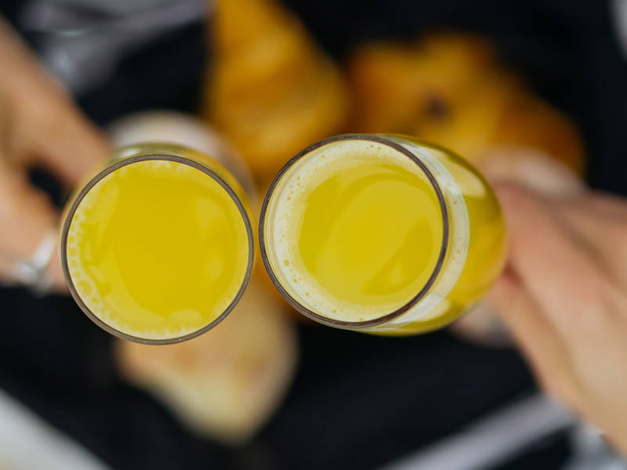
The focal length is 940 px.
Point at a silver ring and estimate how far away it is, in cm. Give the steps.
Position in the image: (37, 265)
Endpoints: (27, 287), (54, 229)
Apparent size = sqrt((54 - 27)**2 + (287 - 229)**2) = 64 px
Actual size ~ 2.3 cm
Depth = focal length * actual size / apparent size = 940 * 2.3 / 64 = 33.8 cm
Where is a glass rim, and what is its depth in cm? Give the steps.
Position in the image: (436, 268)
Endpoints: (321, 323), (396, 136)
Apparent size = sqrt((396 - 321)**2 + (323 - 136)**2) = 201 px
Actual size ~ 5.3 cm
Depth = focal length * actual size / apparent size = 940 * 5.3 / 201 = 24.8 cm
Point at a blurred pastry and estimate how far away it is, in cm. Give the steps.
Position in the image: (454, 99)
Endpoints: (348, 66), (578, 137)
Apparent size = sqrt((578 - 348)**2 + (137 - 66)**2) = 241 px
Actual size ~ 10.8 cm
Depth = focal length * actual size / apparent size = 940 * 10.8 / 241 = 42.1 cm
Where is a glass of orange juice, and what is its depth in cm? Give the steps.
Position in the image: (381, 235)
Endpoints: (261, 221), (505, 247)
Apparent size = sqrt((505 - 261)**2 + (247 - 221)**2) = 245 px
Actual size ~ 7.0 cm
Depth = focal length * actual size / apparent size = 940 * 7.0 / 245 = 26.9 cm
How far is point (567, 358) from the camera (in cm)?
29.7
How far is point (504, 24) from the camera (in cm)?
41.5
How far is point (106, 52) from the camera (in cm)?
42.2
